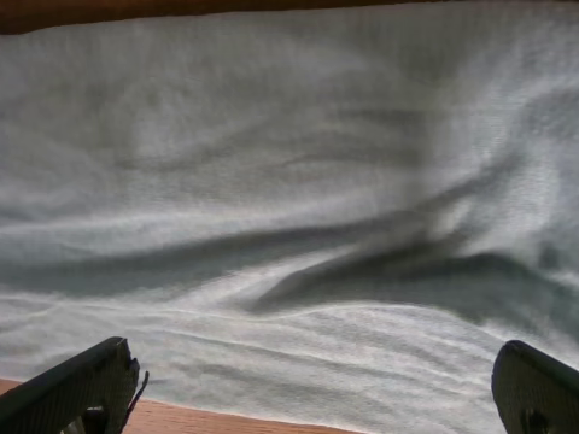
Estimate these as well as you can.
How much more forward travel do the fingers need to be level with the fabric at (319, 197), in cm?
5.7 cm
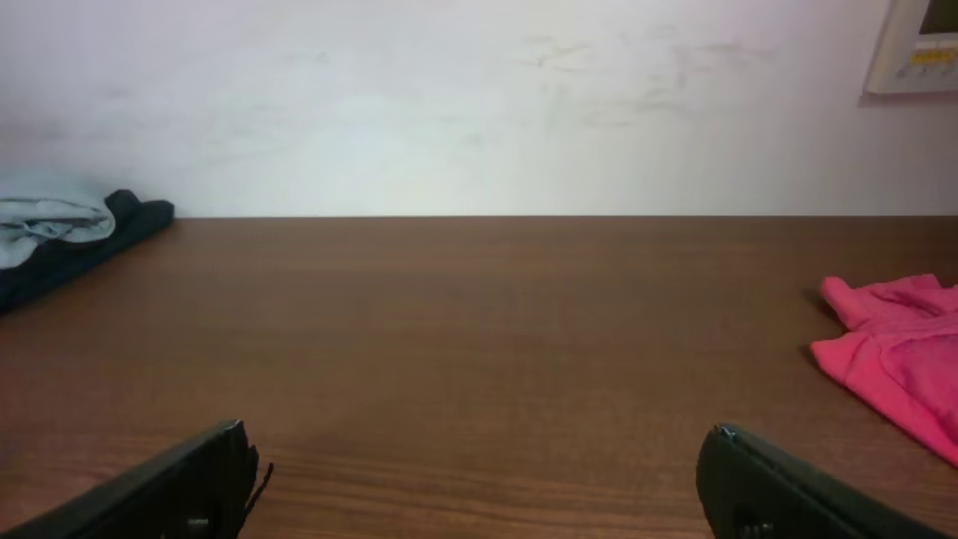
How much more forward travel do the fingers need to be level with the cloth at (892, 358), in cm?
20.7 cm
